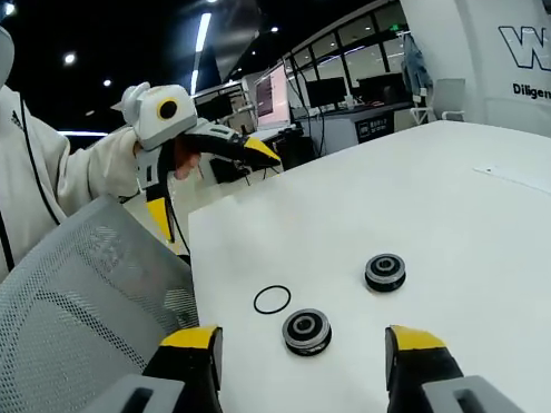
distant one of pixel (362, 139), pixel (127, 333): Pixel (362, 139).
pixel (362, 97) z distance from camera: 2587 mm.
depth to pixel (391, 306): 187 mm.
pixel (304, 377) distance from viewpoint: 152 mm.
